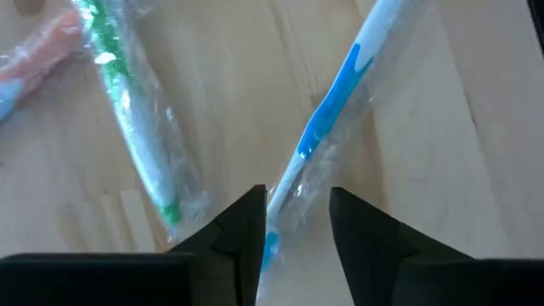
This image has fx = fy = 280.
Q1. Numbering the items starting from the image's left edge, which gets number 1, the blue-and-white wrapped toothbrush at (327, 127) or the green-and-white wrapped toothbrush at (136, 127)?
A1. The green-and-white wrapped toothbrush.

Q2. If this image were shown on a transparent display and viewed from its front, is the blue-and-white wrapped toothbrush at (327, 127) to the left or right of the green-and-white wrapped toothbrush at (136, 127)?
A2. Right.

